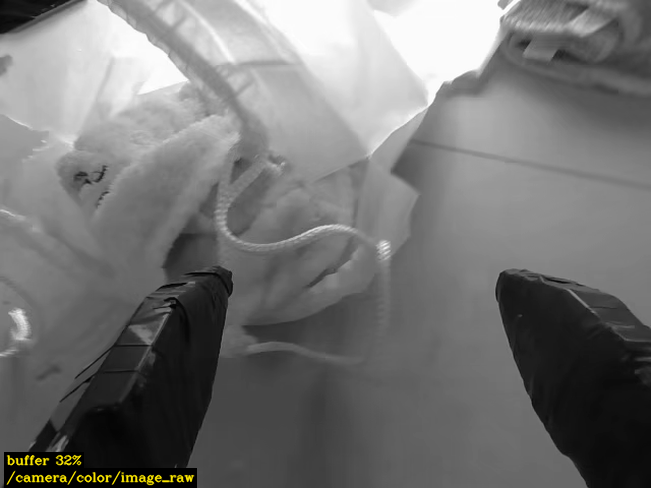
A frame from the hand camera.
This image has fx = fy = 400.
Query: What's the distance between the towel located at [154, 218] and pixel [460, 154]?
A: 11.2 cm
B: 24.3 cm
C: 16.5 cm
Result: C
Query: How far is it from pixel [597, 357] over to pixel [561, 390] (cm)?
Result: 1.2 cm.
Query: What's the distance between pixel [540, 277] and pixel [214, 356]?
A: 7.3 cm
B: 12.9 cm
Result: A
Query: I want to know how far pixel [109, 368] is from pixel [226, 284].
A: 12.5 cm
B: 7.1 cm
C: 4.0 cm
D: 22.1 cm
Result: C
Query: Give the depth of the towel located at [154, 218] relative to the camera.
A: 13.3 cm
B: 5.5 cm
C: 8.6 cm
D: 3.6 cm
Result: A
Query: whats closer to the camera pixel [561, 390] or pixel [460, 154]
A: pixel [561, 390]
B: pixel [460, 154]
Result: A
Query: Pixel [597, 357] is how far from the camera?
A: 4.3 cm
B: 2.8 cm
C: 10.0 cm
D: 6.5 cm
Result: D
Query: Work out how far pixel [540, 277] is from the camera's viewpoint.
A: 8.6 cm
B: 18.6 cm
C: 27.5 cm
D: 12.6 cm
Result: A
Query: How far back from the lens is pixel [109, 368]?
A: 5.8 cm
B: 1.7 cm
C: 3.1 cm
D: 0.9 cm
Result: A
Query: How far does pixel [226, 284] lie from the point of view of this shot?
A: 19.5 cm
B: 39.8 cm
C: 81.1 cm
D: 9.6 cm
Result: D
